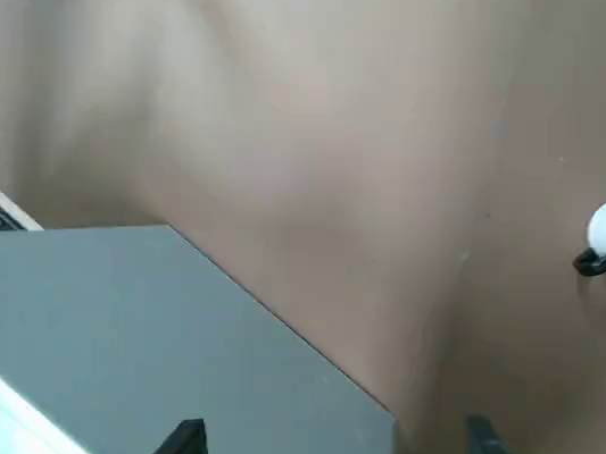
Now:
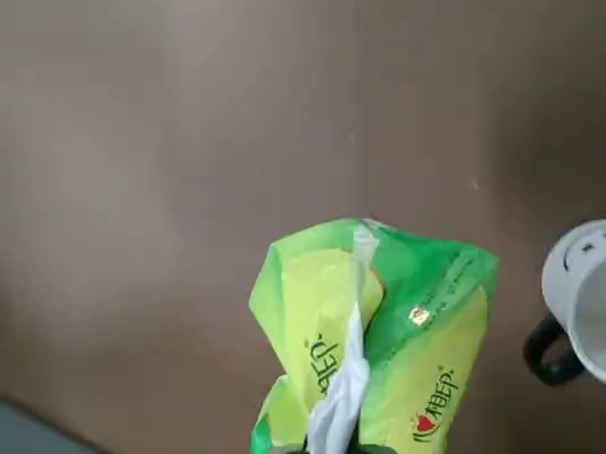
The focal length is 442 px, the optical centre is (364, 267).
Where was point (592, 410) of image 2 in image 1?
[602, 318]
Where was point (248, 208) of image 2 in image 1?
[418, 146]
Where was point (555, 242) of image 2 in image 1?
[601, 206]
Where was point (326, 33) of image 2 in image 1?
[496, 55]
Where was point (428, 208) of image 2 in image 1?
[530, 170]
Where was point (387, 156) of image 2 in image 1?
[514, 133]
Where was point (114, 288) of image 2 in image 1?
[306, 180]
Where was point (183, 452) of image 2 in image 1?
[317, 307]
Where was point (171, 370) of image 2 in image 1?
[328, 244]
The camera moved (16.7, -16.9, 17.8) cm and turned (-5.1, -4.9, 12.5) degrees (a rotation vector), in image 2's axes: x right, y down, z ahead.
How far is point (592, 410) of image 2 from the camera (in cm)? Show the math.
In image 1: (602, 318)
Lens distortion: small
Corrected for the turn = (602, 318) rotated by (5.1, 4.9, -12.5) degrees = (654, 221)
Shift in y = 221 - 410 = -189 px
Pixels from centre = 221 - 267 = -46 px
Depth = (focal length * move down - pixels from centre * move ahead) / shift = (442 * (-16.9) - (-46) * 17.8) / (-189) = (-7469.8 - (-818.8)) / (-189) = -6651 / (-189) = 35.2 cm
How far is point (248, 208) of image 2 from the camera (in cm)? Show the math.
In image 1: (418, 146)
Lens distortion: small
Corrected for the turn = (418, 146) rotated by (5.1, 4.9, -12.5) degrees = (426, 88)
Shift in x = 426 - 248 = 178 px
Pixels from centre = 426 - 364 = 62 px
Depth = (focal length * move right - pixels from centre * move ahead) / shift = (442 * 16.7 - 62 * 17.8) / 178 = (7381.4 - 1103.6) / 178 = 6277.8 / 178 = 35.3 cm
